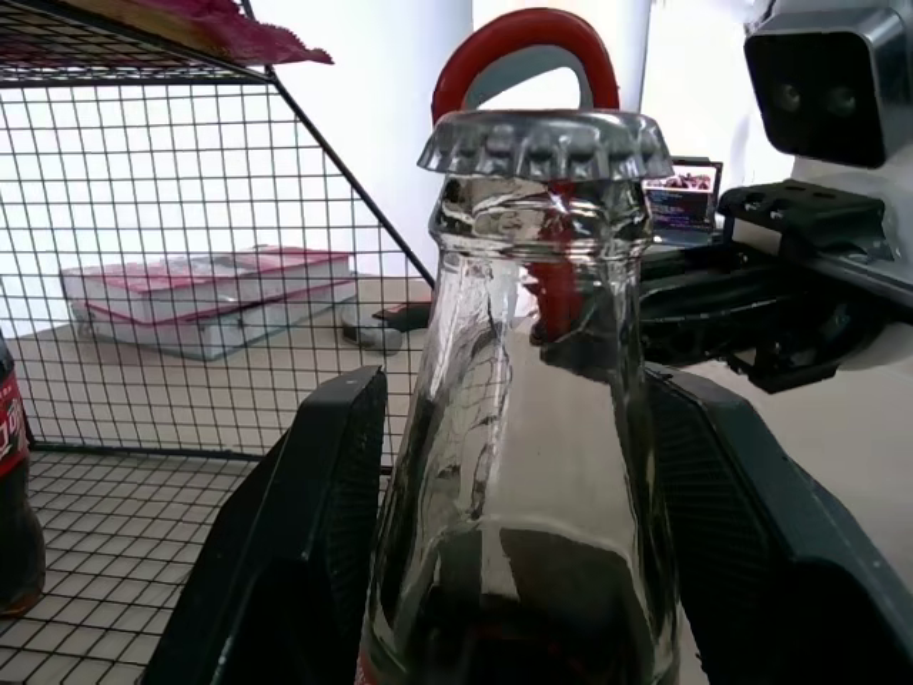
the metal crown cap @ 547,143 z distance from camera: 0.068 m
